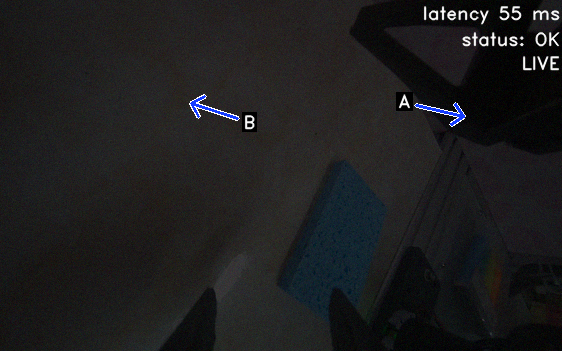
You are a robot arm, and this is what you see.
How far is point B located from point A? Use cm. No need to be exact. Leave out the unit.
15
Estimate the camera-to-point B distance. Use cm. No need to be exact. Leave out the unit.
15
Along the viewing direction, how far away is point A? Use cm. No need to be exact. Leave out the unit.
10
